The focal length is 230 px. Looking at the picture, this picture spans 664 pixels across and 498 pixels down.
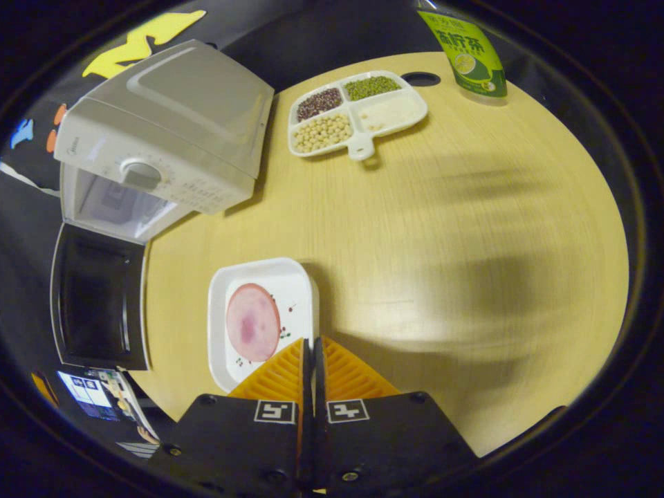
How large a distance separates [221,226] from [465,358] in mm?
307

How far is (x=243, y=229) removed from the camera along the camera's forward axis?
241 mm

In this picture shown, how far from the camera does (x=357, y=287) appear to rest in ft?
0.540

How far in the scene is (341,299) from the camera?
6.58 inches

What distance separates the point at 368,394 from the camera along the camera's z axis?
79mm

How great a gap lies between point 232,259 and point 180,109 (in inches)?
7.89

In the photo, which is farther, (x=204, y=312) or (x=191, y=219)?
(x=191, y=219)

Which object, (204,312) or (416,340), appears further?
(204,312)

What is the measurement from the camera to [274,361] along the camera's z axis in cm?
10.6

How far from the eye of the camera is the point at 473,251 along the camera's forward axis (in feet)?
0.432

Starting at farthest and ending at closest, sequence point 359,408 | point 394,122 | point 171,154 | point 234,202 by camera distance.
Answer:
point 234,202 > point 394,122 > point 171,154 > point 359,408

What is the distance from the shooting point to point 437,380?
0.380ft

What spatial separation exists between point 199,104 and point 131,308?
0.512m

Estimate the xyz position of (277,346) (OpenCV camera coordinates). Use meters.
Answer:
(-0.044, 0.093, 0.165)

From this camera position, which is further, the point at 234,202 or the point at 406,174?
the point at 234,202

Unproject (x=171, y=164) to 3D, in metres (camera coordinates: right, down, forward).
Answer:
(-0.134, -0.085, 0.139)

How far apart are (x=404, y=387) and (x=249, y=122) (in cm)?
35.5

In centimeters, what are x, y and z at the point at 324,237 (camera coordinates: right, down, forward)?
(-0.7, -1.1, 18.9)

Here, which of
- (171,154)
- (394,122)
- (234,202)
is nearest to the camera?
(171,154)

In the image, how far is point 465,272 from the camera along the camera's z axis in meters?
0.131

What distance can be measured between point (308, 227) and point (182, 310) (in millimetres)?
254

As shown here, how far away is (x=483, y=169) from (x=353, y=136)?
0.118 m

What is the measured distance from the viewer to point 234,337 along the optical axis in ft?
0.624
